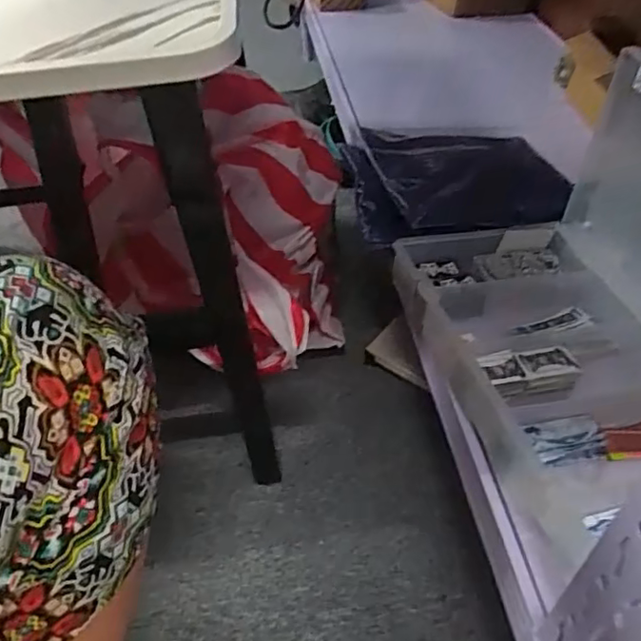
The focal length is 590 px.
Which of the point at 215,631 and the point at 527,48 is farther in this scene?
the point at 527,48

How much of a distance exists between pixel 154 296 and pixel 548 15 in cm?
102.7

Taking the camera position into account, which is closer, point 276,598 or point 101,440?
point 101,440

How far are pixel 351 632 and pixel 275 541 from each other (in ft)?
0.399

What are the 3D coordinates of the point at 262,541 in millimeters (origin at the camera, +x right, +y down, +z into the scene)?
(-62, 240, 644)

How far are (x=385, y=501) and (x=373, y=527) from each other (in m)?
0.035

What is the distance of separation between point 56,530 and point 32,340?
4.20 inches

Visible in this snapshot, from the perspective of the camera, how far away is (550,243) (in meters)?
0.636

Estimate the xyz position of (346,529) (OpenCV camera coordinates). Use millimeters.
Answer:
(28, 227, 645)

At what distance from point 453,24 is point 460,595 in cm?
97.0

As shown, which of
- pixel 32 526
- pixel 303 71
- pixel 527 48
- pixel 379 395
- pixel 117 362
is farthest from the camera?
pixel 303 71

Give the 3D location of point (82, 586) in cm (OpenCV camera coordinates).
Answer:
(-13.8, 15.4, 34.4)

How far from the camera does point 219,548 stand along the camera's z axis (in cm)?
64.1

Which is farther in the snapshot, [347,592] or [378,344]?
[378,344]

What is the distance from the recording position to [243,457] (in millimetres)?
714

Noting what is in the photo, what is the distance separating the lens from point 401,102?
1.161 metres

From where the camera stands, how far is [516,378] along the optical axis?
501 mm

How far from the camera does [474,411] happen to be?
1.608ft

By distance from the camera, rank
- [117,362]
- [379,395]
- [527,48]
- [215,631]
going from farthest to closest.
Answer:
[527,48], [379,395], [215,631], [117,362]

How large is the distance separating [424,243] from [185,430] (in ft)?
1.243

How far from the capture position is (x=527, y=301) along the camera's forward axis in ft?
1.971

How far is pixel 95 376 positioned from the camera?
0.336 m

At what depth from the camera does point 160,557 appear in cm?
63.8
